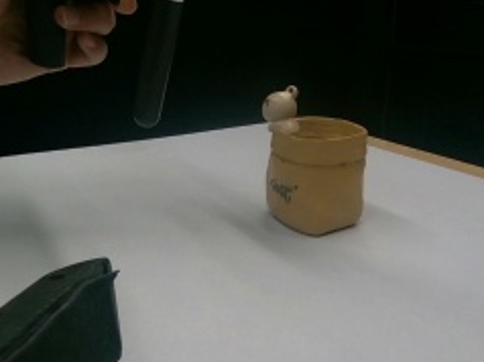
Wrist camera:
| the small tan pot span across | 3 inches |
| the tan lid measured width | tan lid not found |
